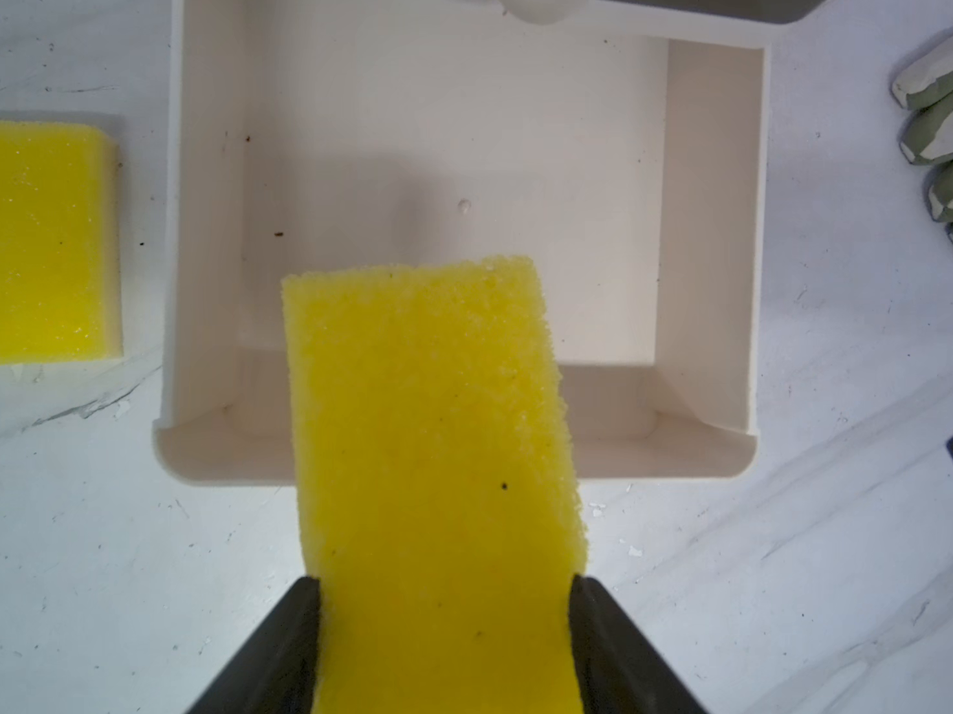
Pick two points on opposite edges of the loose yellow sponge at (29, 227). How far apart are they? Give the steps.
Real size ~ 11.4 cm
Endpoints: (28, 121), (32, 363)
Apparent size = sqrt((32 - 28)**2 + (363 - 121)**2) = 242 px
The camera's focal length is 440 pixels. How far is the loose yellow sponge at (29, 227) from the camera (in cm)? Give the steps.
Distance from the camera = focal length * real size / apparent size = 440 * 11.4 / 242 = 20.7 cm
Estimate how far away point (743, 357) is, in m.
0.160
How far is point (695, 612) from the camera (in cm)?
29.0
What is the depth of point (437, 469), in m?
0.098
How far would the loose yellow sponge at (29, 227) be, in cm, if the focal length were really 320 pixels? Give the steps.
Distance from the camera = focal length * real size / apparent size = 320 * 11.4 / 242 = 15.1 cm
